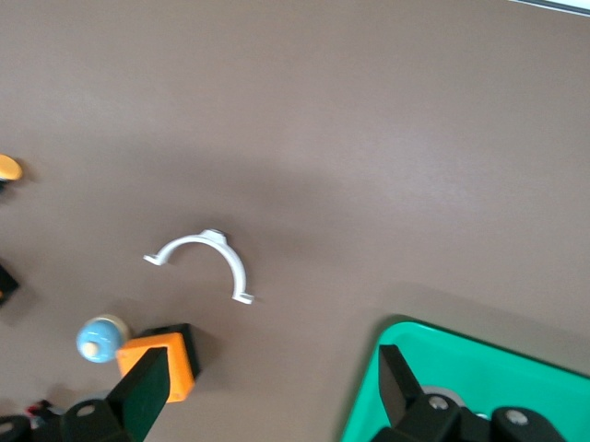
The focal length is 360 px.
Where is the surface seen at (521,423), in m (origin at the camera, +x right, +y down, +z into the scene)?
(0.058, 0.052, 0.092)

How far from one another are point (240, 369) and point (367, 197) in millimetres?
295

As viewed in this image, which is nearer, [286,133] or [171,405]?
[286,133]

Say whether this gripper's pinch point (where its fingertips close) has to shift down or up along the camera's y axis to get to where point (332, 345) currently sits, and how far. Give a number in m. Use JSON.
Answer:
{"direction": "down", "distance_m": 0.106}

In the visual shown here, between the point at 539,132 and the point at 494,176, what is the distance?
0.070 metres

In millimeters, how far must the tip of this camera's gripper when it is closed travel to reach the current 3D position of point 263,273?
314

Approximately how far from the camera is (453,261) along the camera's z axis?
0.444m

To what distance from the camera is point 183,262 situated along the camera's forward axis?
0.486 m

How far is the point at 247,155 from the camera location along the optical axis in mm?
458

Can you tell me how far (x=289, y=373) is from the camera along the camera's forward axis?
1.608 feet

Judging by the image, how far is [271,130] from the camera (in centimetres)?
45.0

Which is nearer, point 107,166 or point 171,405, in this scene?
point 107,166

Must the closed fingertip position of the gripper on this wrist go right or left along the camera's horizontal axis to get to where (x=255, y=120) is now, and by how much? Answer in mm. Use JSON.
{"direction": "left", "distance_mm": 41}

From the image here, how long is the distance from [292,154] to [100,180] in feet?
0.880

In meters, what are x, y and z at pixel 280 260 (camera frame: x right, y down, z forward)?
(-0.022, 0.050, 0.471)

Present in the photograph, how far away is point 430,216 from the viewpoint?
0.441 m

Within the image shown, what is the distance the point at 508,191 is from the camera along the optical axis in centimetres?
42.6

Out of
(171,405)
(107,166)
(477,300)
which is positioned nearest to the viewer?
(477,300)

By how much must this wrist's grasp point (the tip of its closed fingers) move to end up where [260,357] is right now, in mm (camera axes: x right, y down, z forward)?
(-40, 127, 328)

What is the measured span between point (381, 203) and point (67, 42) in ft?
1.510

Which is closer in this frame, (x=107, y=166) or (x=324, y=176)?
(x=324, y=176)

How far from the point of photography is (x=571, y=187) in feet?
1.370

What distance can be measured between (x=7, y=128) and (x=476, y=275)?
658mm

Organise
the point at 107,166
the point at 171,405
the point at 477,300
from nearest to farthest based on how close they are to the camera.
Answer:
the point at 477,300
the point at 107,166
the point at 171,405

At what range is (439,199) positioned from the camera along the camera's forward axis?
437 millimetres

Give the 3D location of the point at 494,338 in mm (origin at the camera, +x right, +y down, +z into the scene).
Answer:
(252, 148, 451)

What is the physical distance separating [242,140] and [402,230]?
232 millimetres
